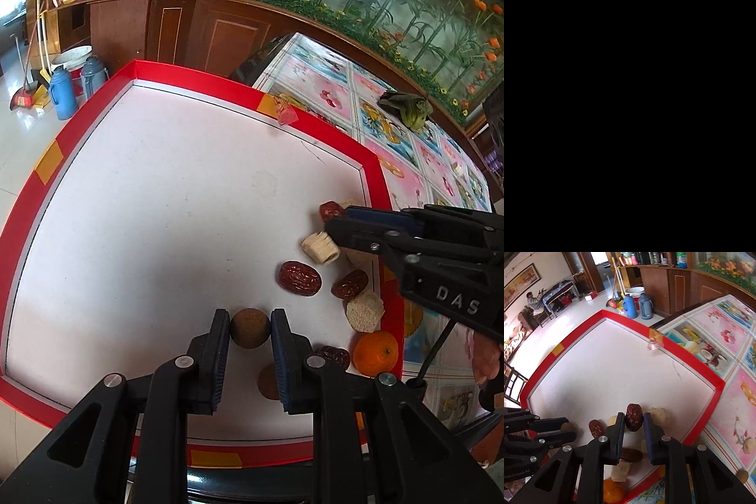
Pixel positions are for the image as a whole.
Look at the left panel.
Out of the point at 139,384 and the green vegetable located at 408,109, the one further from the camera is the green vegetable located at 408,109.
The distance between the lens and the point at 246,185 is 17 centimetres.
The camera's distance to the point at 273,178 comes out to 18 centimetres.
